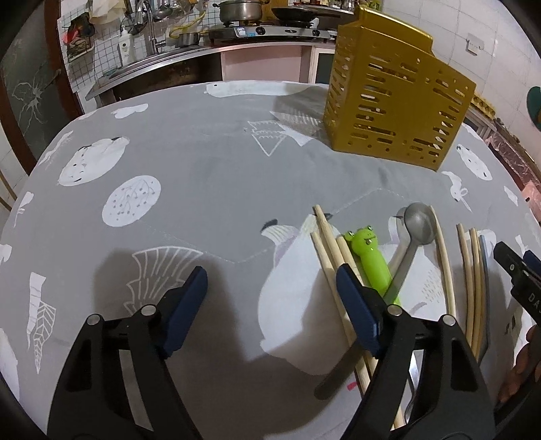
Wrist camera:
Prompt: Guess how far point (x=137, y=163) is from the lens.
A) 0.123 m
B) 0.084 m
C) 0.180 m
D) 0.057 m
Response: C

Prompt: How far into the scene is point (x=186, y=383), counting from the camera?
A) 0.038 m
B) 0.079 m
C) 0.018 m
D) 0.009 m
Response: B

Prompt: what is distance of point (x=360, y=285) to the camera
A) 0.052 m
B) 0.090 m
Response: B

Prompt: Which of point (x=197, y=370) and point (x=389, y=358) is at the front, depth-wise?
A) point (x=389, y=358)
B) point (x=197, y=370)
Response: A

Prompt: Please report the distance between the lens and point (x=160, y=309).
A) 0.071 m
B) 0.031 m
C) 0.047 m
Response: A

